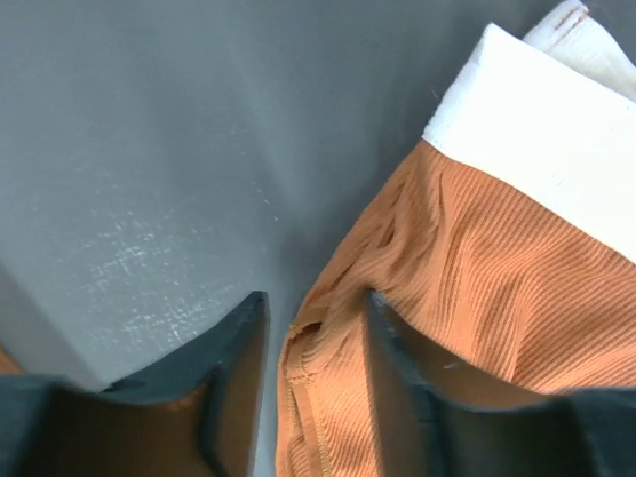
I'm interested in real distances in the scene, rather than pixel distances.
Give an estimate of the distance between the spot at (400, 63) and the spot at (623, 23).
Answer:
~7.3 cm
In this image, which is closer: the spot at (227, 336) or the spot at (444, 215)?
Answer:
The closer one is the spot at (227, 336).
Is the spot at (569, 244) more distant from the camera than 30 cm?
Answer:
No.
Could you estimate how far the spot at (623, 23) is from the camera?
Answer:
14.5 cm, roughly.
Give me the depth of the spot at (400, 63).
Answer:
Roughly 14.5 cm.
